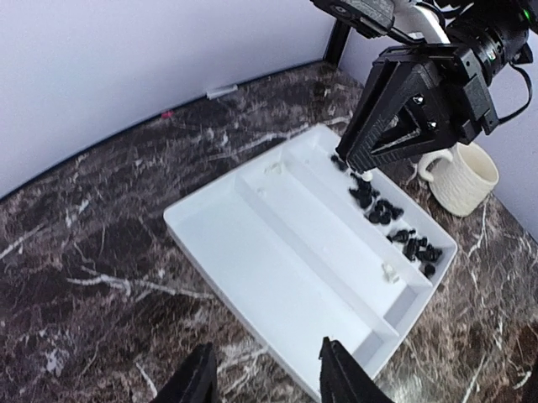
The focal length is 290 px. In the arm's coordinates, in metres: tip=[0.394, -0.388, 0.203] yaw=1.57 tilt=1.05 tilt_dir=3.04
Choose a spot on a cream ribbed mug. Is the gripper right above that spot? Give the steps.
Cream ribbed mug: pixel (462, 180)
Spot straight below the gripper: (235, 372)
Error right in the picture ~ 0.317 m
Error up in the picture ~ 0.222 m
Picture right, in the arm's axes = (cos(yaw), sin(yaw)) = (cos(1.57), sin(1.57)) = (0.001, 1.000)
Picture up, in the arm's axes = (-sin(yaw), cos(yaw)) = (-1.000, 0.001)
Move = error right * picture right + error up * picture up = 0.317 * (0.001, 1.000) + 0.222 * (-1.000, 0.001) = (-0.222, 0.317) m
Goal = tip + move = (0.394, -0.388) + (-0.222, 0.317) = (0.172, -0.071) m
Length of the move = sqrt((-0.222)**2 + 0.317**2) = 0.387 m
Lined up (within 0.02 m)? 0.387 >= 0.02, so no
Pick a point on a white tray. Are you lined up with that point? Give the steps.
White tray: pixel (275, 232)
Spot straight below the gripper: (235, 372)
Error right in the picture ~ 0.042 m
Error up in the picture ~ 0.157 m
Picture right, in the arm's axes = (cos(yaw), sin(yaw)) = (cos(1.57), sin(1.57)) = (0.001, 1.000)
Picture up, in the arm's axes = (-sin(yaw), cos(yaw)) = (-1.000, 0.001)
Move = error right * picture right + error up * picture up = 0.042 * (0.001, 1.000) + 0.157 * (-1.000, 0.001) = (-0.157, 0.042) m
Goal = tip + move = (0.394, -0.388) + (-0.157, 0.042) = (0.237, -0.346) m
Length of the move = sqrt((-0.157)**2 + 0.042**2) = 0.163 m
Lined up (within 0.02 m)? 0.163 >= 0.02, so no
